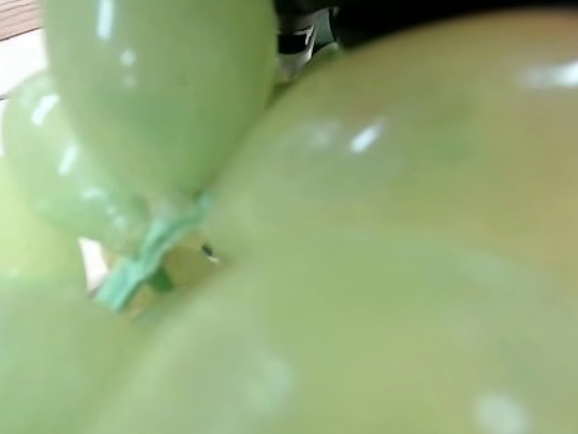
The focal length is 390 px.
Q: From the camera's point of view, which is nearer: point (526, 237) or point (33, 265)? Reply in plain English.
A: Point (526, 237) is nearer.
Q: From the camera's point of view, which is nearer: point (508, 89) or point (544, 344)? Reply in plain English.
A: Point (508, 89) is nearer.
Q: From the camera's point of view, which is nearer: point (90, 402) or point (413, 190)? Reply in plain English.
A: Point (413, 190) is nearer.
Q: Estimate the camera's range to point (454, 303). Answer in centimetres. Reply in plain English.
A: Maybe 9.1 cm.
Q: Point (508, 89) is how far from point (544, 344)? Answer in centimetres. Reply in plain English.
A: The distance is about 6.5 cm.
